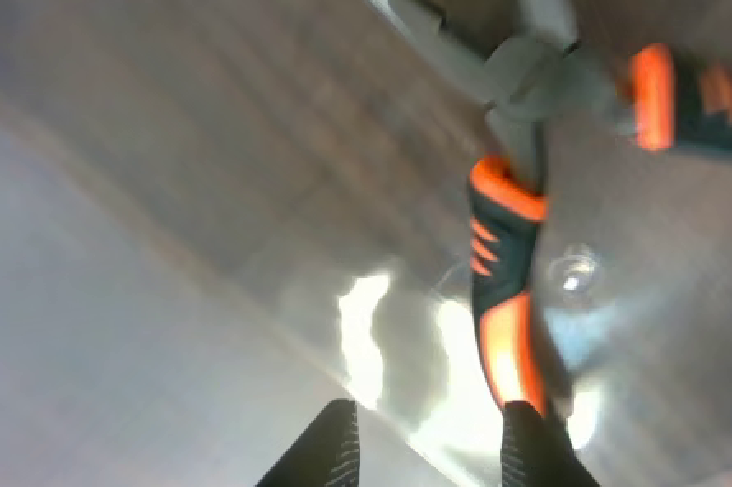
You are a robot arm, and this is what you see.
fingertips to the handle at x=706, y=109, forward component along the approach axis only?
Options: 0.030 m | 0.065 m
Answer:
0.030 m
Sideways move to line up with the handle at x=706, y=109, please.
Options: 0.053 m to the left | 0.053 m to the right
Answer:
0.053 m to the right
